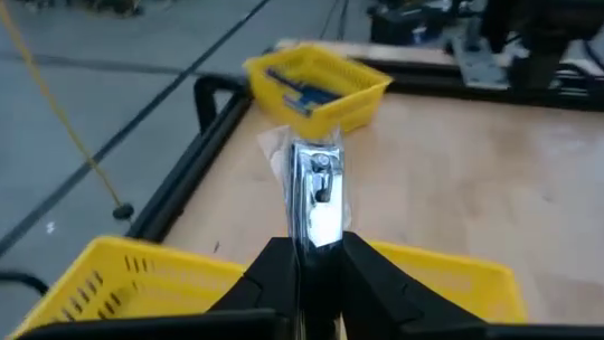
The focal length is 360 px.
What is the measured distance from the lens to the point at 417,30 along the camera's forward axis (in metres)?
2.84

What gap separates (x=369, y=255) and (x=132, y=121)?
86.99 inches

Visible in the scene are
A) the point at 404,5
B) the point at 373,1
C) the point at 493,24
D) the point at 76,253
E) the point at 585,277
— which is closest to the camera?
the point at 585,277

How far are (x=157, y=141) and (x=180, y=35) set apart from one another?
1.66m

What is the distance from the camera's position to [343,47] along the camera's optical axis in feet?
2.12

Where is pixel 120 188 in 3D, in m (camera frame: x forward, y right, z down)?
(1.594, -0.822, 0.084)

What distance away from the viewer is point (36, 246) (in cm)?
133.3

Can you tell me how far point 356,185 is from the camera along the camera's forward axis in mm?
362

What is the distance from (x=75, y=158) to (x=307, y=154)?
6.695ft

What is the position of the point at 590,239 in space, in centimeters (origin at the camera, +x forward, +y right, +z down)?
(30.8, 23.9, 5.8)

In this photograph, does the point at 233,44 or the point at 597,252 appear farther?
the point at 233,44

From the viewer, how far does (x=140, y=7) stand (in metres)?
3.84

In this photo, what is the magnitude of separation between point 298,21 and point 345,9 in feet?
1.60

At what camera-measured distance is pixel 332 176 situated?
0.09 meters

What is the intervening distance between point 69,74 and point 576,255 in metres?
3.06

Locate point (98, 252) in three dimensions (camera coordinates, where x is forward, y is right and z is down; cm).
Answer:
(22.8, -13.3, 5.4)

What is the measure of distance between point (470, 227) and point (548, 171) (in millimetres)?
130

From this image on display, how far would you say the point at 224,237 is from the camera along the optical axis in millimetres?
306

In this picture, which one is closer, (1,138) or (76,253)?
(76,253)

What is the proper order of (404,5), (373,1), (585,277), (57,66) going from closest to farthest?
(585,277), (57,66), (404,5), (373,1)

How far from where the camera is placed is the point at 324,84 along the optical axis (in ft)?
1.63

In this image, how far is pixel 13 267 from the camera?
125.4 cm

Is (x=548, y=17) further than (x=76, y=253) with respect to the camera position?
No
